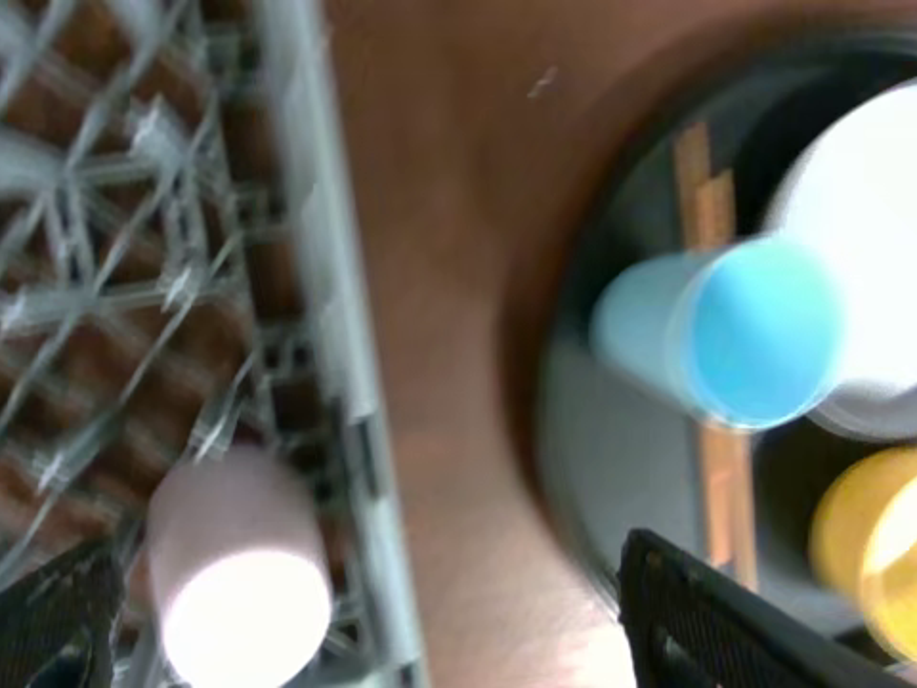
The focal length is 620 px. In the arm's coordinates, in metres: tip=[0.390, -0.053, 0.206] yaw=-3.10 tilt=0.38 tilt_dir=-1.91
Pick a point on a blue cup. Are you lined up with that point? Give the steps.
Blue cup: pixel (721, 322)
Where the gripper would land: (311, 372)
Error right in the picture ≈ 0.192 m
Error up in the picture ≈ 0.025 m
Picture right, in the arm's axes = (cos(yaw), sin(yaw)) = (cos(-3.10), sin(-3.10)) = (-0.999, -0.042)
Picture up, in the arm's axes = (-sin(yaw), cos(yaw)) = (0.042, -0.999)
Move = error right · picture right + error up · picture up = 0.192 · (-0.999, -0.042) + 0.025 · (0.042, -0.999) = (-0.191, -0.033) m
New position = tip + move = (0.390, -0.053) + (-0.191, -0.033) = (0.199, -0.086) m
Distance to move = √((-0.191)² + (-0.033)²) = 0.194 m
Lined up (within 0.02 m)? 0.194 ≥ 0.02, so no
